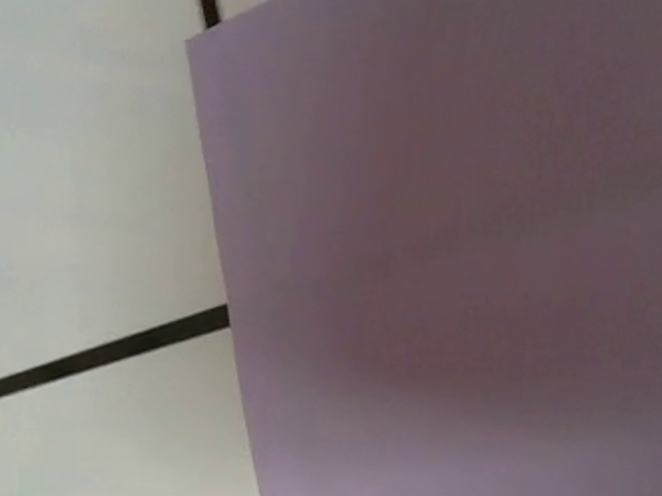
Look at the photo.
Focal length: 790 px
How far off is the sheet at pixel [581, 232] from whoever took this picture?
[A] 0.708 m [B] 0.098 m [C] 0.367 m [D] 0.190 m
[B]
How far off is the spot at [497, 437] from whoever took this picture?
[A] 0.053 m [B] 0.104 m
[B]
How far off is the spot at [493, 347] from whoever took this picture?
[A] 0.213 m [B] 0.104 m [C] 0.051 m [D] 0.434 m
[B]
How far off is the spot at [210, 413] from whoever took this picture?
[A] 0.083 m [B] 0.052 m [C] 0.132 m
[C]
